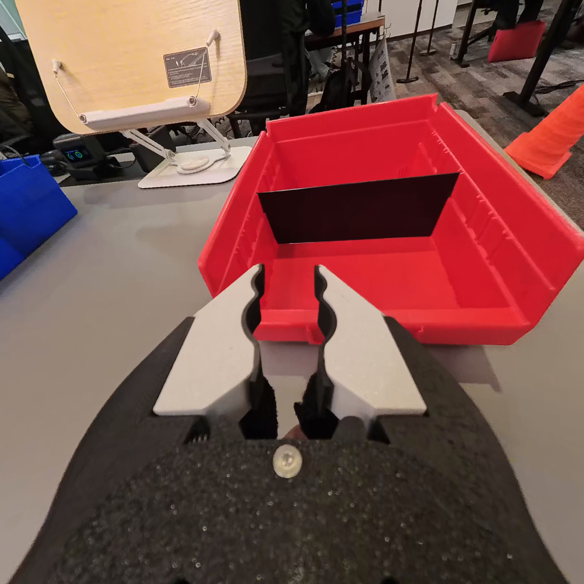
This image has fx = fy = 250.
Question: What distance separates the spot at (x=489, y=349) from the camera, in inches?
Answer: 7.7 in

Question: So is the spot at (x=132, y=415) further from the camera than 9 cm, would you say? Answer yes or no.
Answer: no

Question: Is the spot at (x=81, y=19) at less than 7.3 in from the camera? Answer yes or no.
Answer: no

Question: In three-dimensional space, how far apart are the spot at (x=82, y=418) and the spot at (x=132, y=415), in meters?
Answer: 0.222 m

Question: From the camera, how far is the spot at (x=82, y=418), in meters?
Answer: 0.212 m

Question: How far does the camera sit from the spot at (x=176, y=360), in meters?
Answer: 0.076 m

